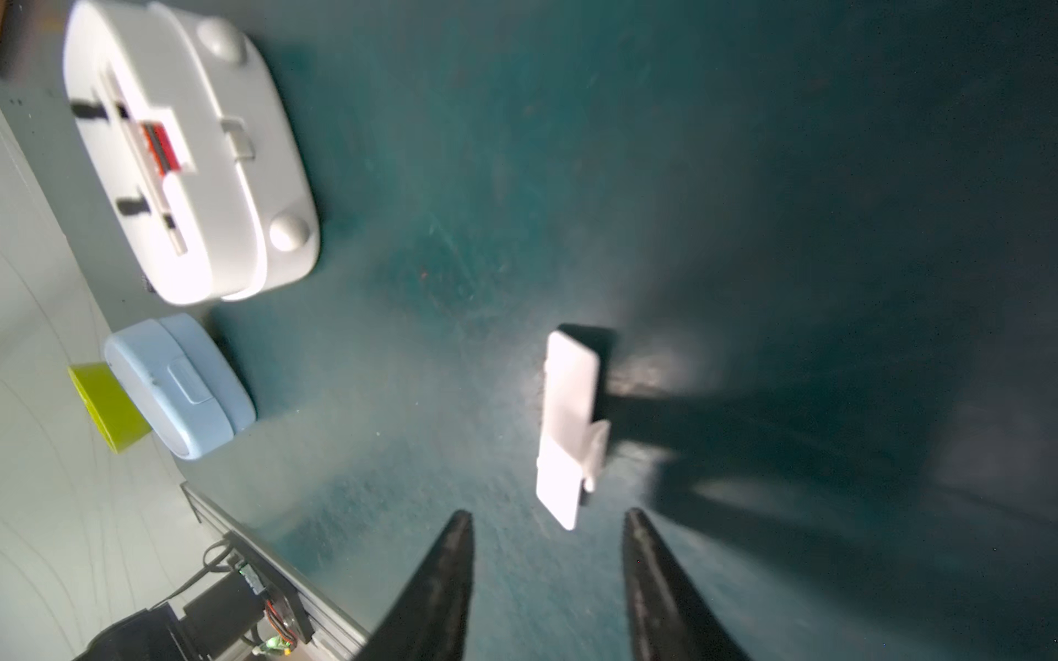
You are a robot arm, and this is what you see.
Q: Is the small white battery cover @ (x=566, y=422)'s width bigger than 0.05 m? Reply YES or NO.
A: NO
Q: Tell me how far into the scene the small white battery cover @ (x=566, y=422) sits, measured from the camera. In m, please.
A: around 0.106 m
Q: The small white battery cover @ (x=566, y=422) from the red battery @ (x=160, y=146), distance? In m, please.
A: around 0.154 m
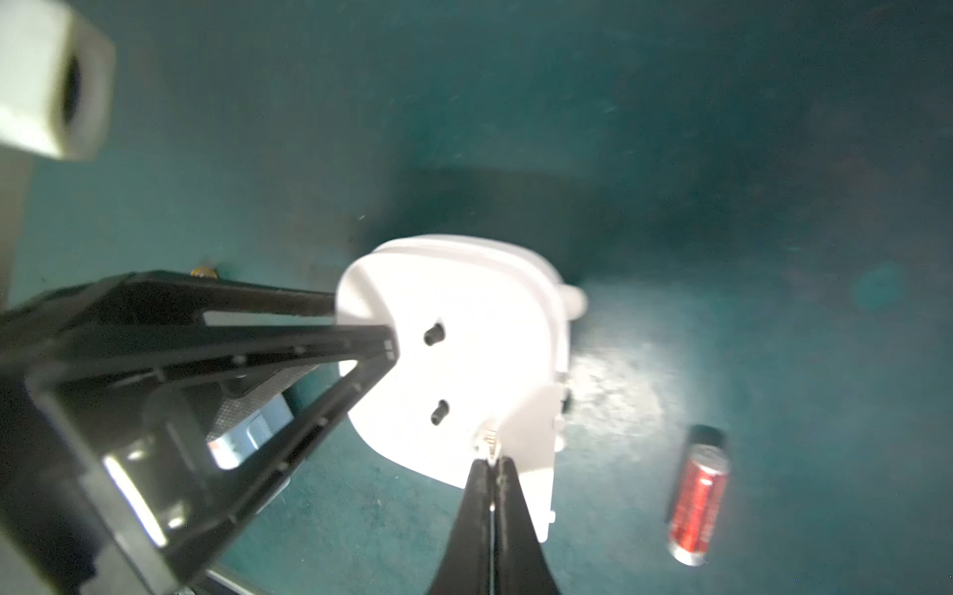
Q: Tell me how far into the scene the red battery @ (x=699, y=495) sits, measured from the camera. In m, please.
A: around 0.135 m
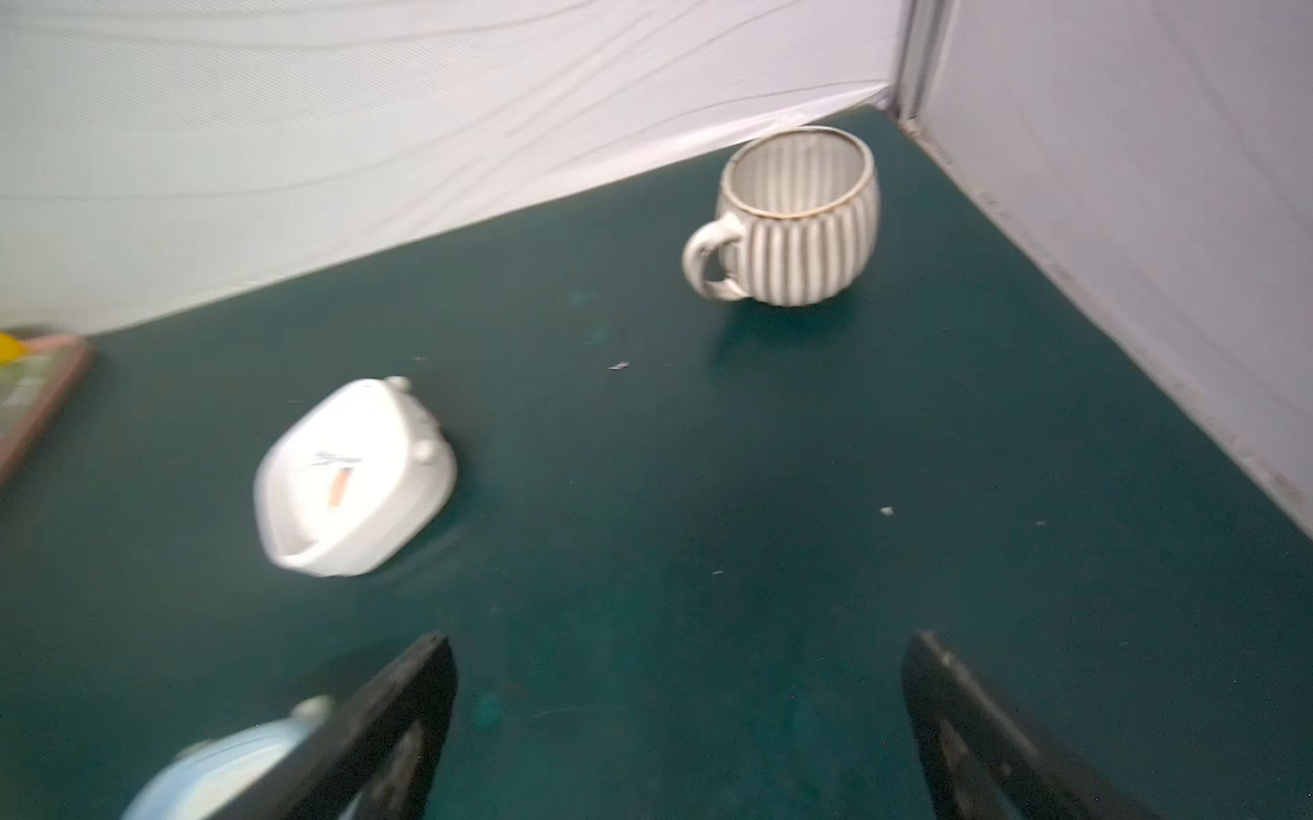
Q: Tell me how far into the scene the striped mug @ (x=795, y=219) sits, measured from the camera. In m, please.
A: around 0.274 m
